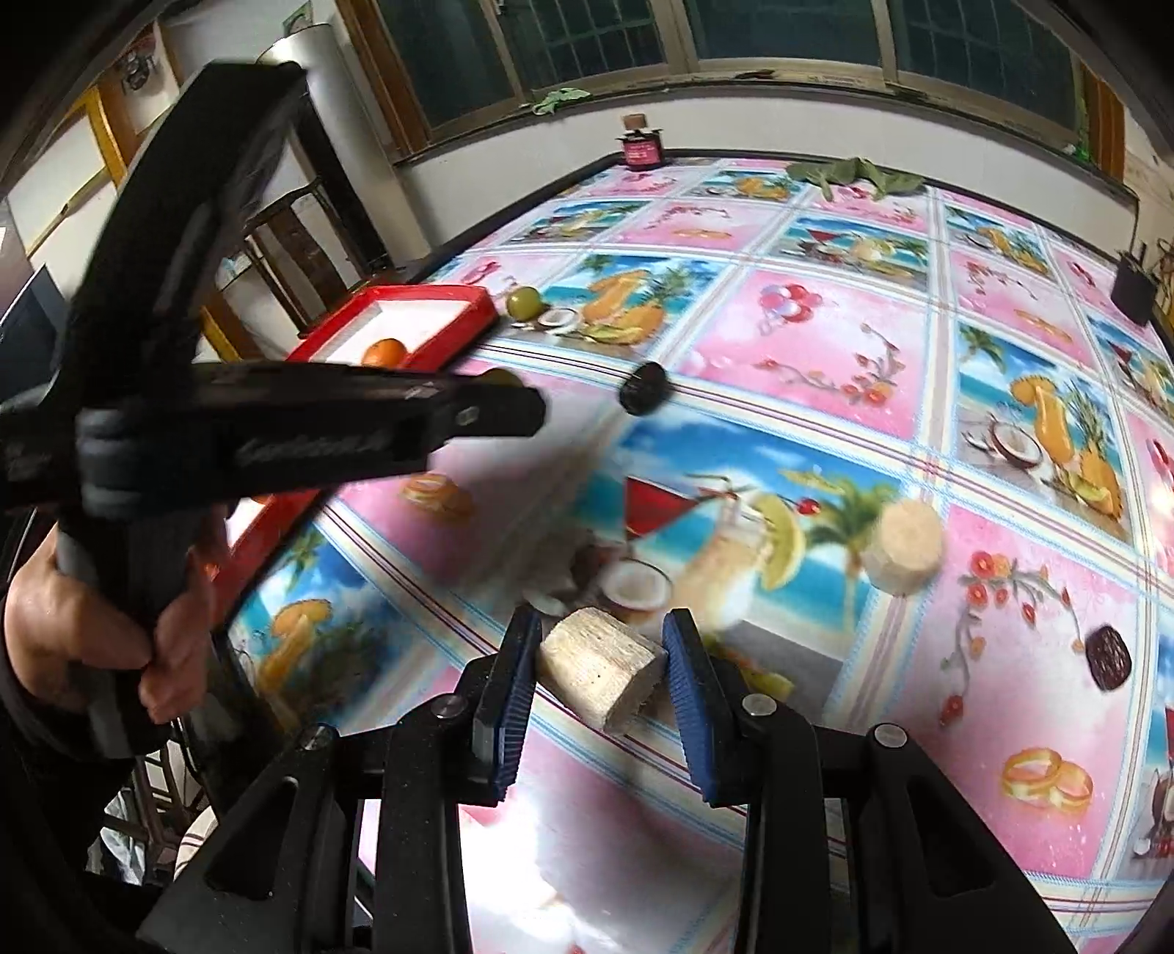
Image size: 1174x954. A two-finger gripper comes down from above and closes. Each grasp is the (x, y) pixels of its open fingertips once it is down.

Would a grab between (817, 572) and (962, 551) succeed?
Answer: Yes

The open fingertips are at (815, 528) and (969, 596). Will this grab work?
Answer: Yes

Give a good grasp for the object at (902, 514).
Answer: [[845, 526], [946, 601]]

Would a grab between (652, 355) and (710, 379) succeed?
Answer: No

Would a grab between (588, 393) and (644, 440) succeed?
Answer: No

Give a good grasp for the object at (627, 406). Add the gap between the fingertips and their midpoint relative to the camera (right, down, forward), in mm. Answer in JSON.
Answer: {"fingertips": [[615, 442], [669, 357]], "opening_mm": 64, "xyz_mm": [22, -53, 214]}

